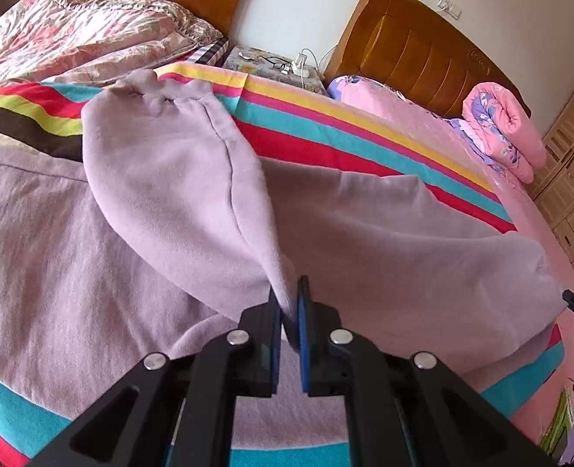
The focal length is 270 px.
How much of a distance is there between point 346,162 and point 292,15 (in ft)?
4.38

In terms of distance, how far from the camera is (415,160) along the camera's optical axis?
1.463 feet

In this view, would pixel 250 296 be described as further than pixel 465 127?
No

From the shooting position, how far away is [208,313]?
0.16m

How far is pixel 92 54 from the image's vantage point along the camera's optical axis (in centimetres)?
54.0

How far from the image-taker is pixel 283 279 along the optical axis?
0.379 feet

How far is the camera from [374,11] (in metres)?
1.00

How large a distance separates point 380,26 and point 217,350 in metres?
1.58

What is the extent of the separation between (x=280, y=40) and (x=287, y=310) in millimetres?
1585

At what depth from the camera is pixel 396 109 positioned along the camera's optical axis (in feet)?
3.33

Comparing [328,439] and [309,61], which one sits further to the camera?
[309,61]

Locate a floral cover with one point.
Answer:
[60,32]

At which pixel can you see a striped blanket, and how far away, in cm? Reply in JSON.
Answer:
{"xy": [358, 136], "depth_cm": 41.6}

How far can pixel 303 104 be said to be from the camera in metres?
0.42

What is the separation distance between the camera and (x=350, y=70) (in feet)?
4.12

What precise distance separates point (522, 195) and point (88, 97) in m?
2.04

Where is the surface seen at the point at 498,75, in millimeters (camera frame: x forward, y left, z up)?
(1240, -1532, 1110)

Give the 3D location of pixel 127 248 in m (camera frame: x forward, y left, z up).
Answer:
(0.168, 0.113, -0.012)

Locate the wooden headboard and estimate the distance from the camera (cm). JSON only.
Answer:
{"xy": [423, 48], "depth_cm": 112.7}
